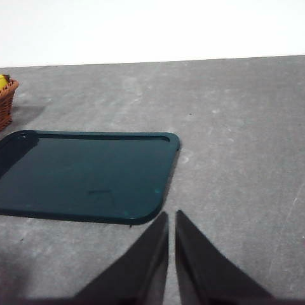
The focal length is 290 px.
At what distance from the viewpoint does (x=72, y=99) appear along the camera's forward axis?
574 millimetres

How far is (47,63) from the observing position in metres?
0.784

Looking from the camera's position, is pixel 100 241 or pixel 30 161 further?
pixel 30 161

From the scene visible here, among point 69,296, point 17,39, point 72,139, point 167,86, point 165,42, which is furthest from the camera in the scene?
point 17,39

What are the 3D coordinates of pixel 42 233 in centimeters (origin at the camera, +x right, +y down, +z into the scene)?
(-10.6, 7.9, 28.7)

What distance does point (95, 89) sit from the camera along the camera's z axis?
1.993ft

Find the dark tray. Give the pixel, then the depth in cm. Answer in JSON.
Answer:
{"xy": [77, 175], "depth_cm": 35.4}

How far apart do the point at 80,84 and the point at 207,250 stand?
60.9cm

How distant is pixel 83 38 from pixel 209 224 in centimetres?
61.7

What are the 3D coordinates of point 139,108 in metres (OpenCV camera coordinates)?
(-0.021, -0.077, 0.502)

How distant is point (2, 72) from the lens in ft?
2.588

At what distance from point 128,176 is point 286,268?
18.7 cm

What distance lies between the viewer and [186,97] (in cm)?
51.8

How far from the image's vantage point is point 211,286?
0.227 ft

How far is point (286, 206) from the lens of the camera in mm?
272

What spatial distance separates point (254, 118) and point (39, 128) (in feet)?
1.120

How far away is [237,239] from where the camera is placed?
248mm

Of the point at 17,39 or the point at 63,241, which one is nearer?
the point at 63,241
